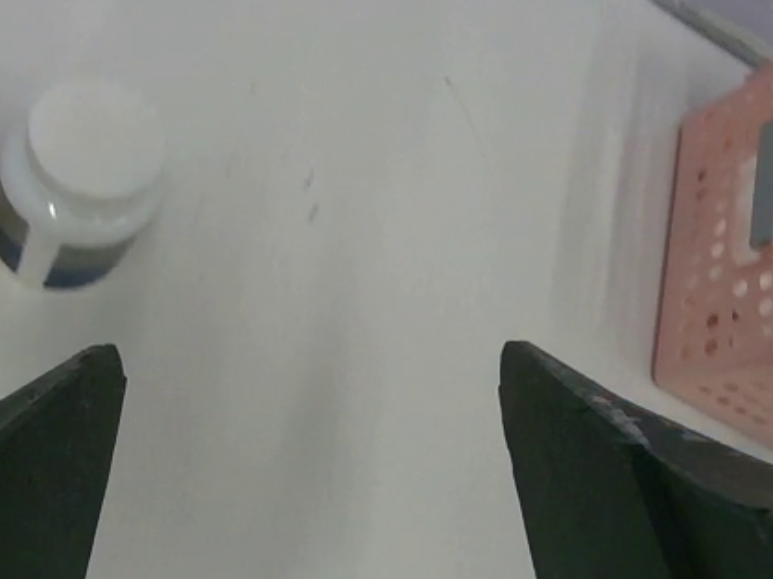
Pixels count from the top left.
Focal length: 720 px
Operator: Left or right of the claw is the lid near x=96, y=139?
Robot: That's left.
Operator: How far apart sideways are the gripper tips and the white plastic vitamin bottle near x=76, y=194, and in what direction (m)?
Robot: For the white plastic vitamin bottle near x=76, y=194: 0.065 meters to the left.
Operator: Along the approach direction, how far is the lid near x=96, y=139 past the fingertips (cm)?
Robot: The lid near x=96, y=139: 7.7 centimeters.
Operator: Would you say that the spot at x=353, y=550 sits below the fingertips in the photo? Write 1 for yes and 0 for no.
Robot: 1.
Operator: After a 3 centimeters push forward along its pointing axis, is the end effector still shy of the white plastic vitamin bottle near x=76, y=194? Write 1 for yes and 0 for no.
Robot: 1
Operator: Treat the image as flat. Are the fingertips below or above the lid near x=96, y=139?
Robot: The fingertips appear below the lid near x=96, y=139 in the image.
